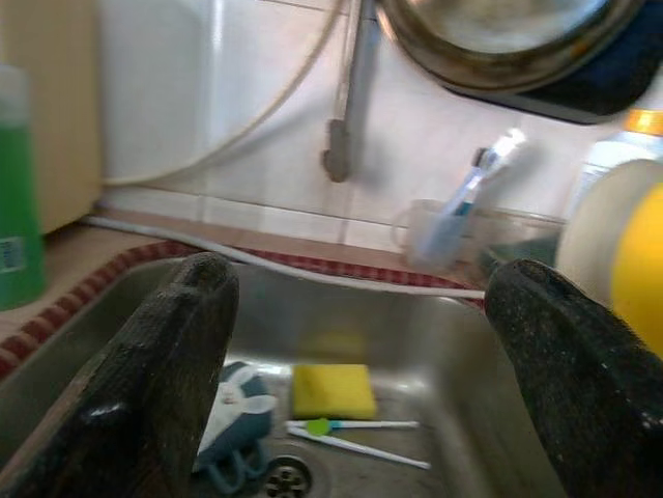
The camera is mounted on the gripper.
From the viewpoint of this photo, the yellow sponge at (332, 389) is 19in away.
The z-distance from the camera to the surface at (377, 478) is 16in.
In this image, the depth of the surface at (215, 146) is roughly 20in.
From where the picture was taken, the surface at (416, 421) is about 19in away.
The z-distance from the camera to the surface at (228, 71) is 19in.
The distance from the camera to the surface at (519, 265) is 4in.
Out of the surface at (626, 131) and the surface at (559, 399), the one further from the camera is the surface at (626, 131).
